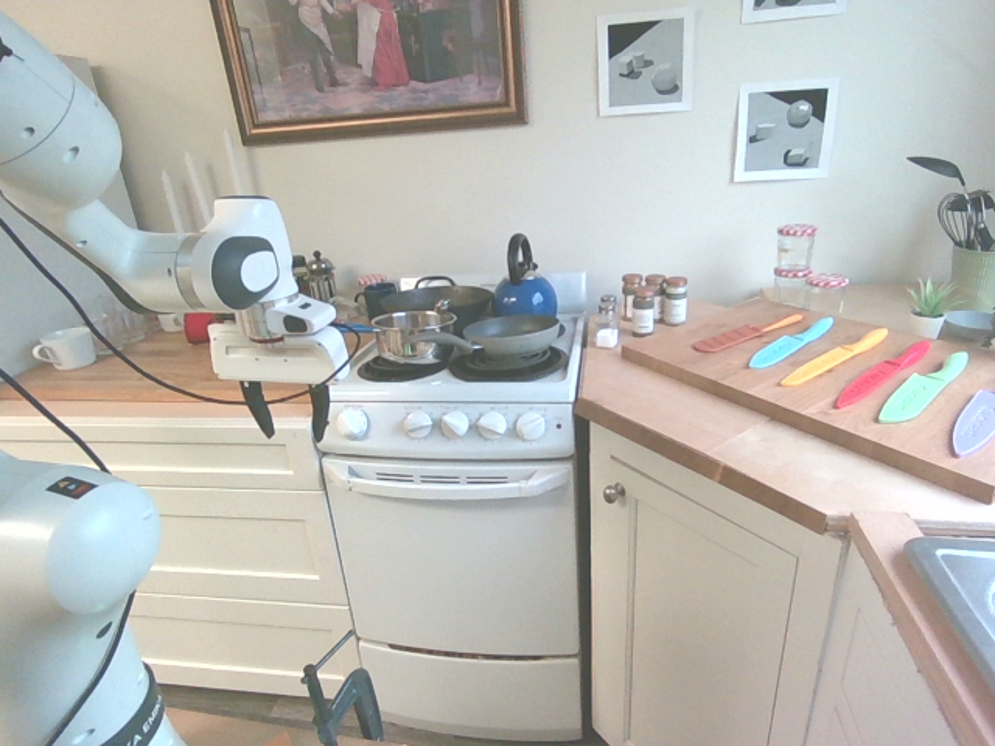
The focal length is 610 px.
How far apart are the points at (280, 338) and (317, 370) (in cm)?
6.6
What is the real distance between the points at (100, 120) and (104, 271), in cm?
22.9
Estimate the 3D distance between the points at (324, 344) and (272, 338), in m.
0.076
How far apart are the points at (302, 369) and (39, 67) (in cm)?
45.7
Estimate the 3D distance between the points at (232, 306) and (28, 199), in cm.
22.3
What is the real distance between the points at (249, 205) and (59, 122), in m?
0.283
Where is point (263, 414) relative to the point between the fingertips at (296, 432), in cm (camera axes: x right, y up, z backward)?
-4.4, 2.9, 1.3
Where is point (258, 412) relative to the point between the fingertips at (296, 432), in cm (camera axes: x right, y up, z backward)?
-5.2, 3.1, 1.2
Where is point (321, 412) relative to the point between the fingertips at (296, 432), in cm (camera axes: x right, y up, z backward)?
4.8, 3.3, 3.6
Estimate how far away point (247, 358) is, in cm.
86.2
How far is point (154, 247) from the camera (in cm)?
70.4
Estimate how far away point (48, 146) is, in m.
0.472
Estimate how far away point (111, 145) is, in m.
0.517
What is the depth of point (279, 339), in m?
0.831
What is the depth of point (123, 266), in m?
0.693
